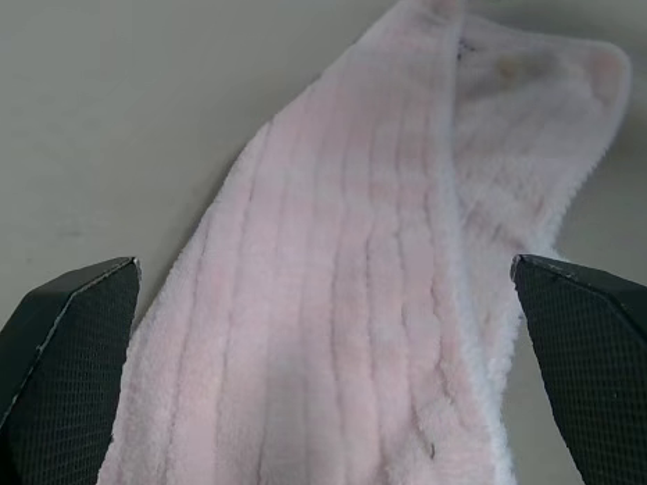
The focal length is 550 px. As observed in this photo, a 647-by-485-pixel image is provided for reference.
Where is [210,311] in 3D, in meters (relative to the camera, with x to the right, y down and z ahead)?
(-0.037, 0.023, 0.176)

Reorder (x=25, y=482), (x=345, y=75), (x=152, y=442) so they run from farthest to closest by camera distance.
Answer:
(x=345, y=75) → (x=152, y=442) → (x=25, y=482)

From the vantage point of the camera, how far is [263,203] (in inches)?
8.54

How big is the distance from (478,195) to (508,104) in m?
0.10

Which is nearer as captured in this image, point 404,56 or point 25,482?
point 25,482

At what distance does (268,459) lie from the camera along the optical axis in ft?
0.50

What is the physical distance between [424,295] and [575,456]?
11.1cm

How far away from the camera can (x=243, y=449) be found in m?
0.15

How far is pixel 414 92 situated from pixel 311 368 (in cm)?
18.8

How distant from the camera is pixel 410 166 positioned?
250mm

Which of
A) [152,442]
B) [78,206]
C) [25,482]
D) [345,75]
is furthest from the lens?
[345,75]

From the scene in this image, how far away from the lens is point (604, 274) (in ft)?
0.29

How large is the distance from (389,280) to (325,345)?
0.04 metres

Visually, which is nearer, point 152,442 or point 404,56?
point 152,442

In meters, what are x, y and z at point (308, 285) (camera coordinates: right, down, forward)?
(-0.005, 0.015, 0.195)

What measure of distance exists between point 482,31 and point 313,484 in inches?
13.94

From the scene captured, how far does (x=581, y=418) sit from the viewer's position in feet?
0.28

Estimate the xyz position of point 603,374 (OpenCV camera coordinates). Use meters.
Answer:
(0.039, 0.018, 0.079)

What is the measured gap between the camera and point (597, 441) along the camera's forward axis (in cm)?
8.0

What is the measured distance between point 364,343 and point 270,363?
0.107ft

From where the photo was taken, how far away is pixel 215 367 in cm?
16.3

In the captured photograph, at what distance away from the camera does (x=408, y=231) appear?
0.714 ft
